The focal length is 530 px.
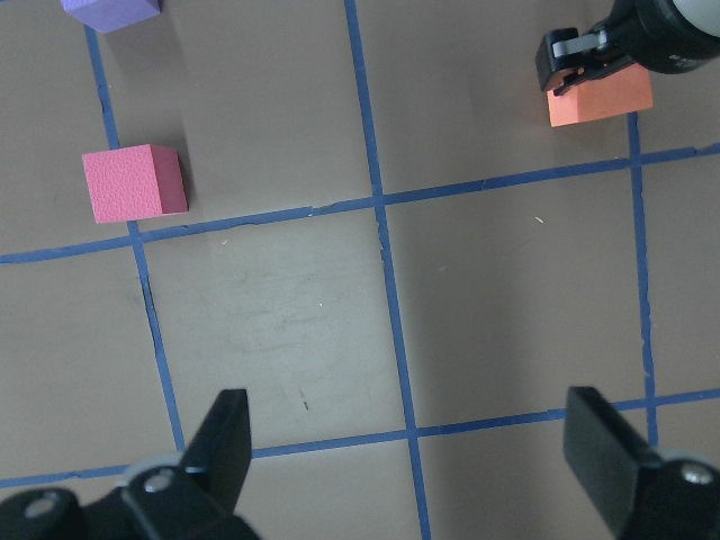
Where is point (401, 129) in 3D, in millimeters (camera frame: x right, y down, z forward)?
(29, -128, 490)

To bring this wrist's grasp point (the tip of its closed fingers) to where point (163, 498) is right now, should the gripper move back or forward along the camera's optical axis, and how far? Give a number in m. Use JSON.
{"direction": "back", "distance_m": 0.066}

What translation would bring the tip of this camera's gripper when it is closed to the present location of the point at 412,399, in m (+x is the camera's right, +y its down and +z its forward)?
(0.032, 0.095, 0.376)

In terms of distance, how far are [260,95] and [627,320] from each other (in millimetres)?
412

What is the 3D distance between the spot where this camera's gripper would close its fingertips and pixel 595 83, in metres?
0.362

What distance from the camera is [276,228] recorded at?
0.510 meters

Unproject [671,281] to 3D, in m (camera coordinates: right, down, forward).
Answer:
(0.290, 0.013, 0.505)

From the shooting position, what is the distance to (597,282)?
50.8 cm

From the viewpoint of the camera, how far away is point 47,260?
20.58 inches

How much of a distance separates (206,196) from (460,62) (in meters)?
0.268

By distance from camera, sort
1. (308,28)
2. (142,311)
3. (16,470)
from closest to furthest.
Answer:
(308,28)
(142,311)
(16,470)

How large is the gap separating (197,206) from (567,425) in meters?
0.438

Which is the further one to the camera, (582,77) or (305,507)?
(305,507)

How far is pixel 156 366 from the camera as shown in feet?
1.764

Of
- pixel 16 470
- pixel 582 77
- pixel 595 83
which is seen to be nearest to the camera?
pixel 582 77

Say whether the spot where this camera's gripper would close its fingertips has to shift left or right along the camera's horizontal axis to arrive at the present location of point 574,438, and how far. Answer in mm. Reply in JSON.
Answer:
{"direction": "right", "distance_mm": 42}

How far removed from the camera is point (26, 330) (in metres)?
0.536

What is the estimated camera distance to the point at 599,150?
0.486 meters

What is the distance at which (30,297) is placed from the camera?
1.738 ft

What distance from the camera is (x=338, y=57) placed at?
481mm

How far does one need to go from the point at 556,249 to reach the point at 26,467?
59.7 cm

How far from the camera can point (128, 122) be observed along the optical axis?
1.630 feet

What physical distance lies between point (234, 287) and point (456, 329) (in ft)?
0.732

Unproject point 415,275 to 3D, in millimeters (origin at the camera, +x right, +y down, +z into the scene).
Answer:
(45, 7, 513)

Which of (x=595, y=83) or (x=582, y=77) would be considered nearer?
(x=582, y=77)

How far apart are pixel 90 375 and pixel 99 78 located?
0.968ft

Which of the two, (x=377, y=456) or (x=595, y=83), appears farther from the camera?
(x=377, y=456)
